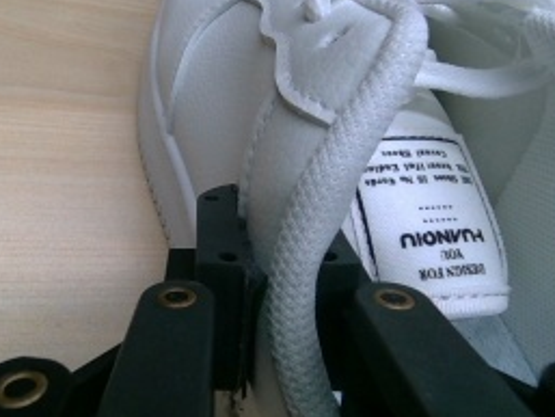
Input: How far is the labelled tongue at pixel (426,225) from me, looking through this camera?
Output: Approximately 4.3 in.
Input: How far is the surface at (547,338) from me, looking through this camera?
Output: Approximately 4.3 in.
Input: How far is the surface at (521,279) from me, looking through this camera?
Output: Approximately 4.5 in.
Input: How far is the surface at (387,305) from me, looking through this camera?
Output: Approximately 2.9 in.
